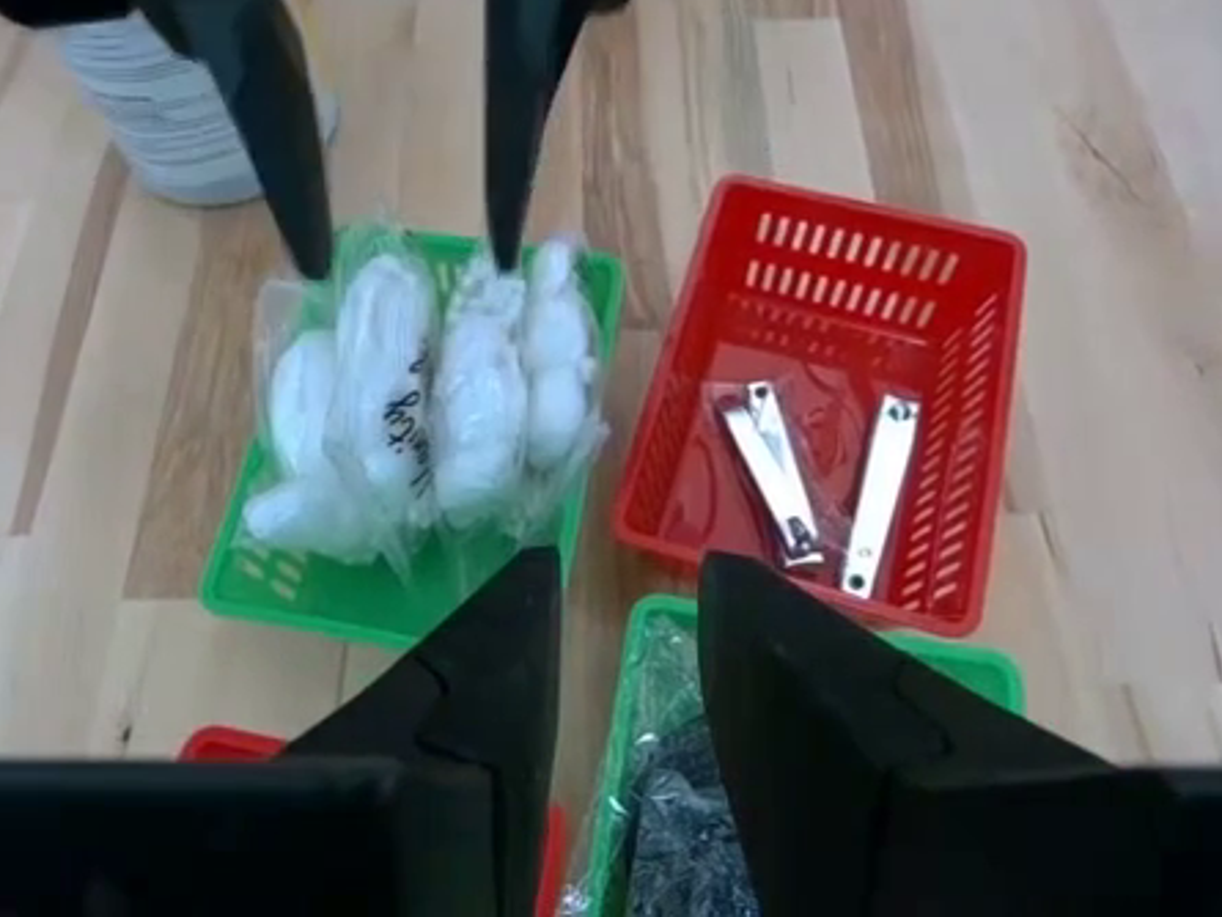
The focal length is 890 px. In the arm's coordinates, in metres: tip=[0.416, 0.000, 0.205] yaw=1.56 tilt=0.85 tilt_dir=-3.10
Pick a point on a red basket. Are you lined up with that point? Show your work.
Red basket: pixel (957, 286)
Going straight down, the gripper lands at: (613, 760)
Error right in the image ~ 0.136 m
Error up in the image ~ 0.173 m
Image right, in the arm's axes = (cos(yaw), sin(yaw)) = (cos(1.56), sin(1.56)) = (0.011, 1.000)
Image up, in the arm's axes = (-sin(yaw), cos(yaw)) = (-1.000, 0.011)
Move = error right * image right + error up * image up = 0.136 * (0.011, 1.000) + 0.173 * (-1.000, 0.011) = (-0.172, 0.138) m
Target = tip + move = (0.416, 0.000) + (-0.172, 0.138) = (0.244, 0.138) m
Length of the move = sqrt((-0.172)**2 + 0.138**2) = 0.221 m
Lined up (within 0.02 m)? 0.221 >= 0.02, so no
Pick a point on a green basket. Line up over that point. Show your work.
Green basket: pixel (259, 575)
Going straight down, the gripper lands at: (613, 760)
Error right in the image ~ -0.118 m
Error up in the image ~ 0.063 m
Image right, in the arm's axes = (cos(yaw), sin(yaw)) = (cos(1.56), sin(1.56)) = (0.011, 1.000)
Image up, in the arm's axes = (-sin(yaw), cos(yaw)) = (-1.000, 0.011)
Move = error right * image right + error up * image up = -0.118 * (0.011, 1.000) + 0.063 * (-1.000, 0.011) = (-0.064, -0.117) m
Target = tip + move = (0.416, 0.000) + (-0.064, -0.117) = (0.352, -0.117) m
Length of the move = sqrt((-0.064)**2 + (-0.117)**2) = 0.133 m
Lined up before the move (within 0.02 m)? 0.133 >= 0.02, so no
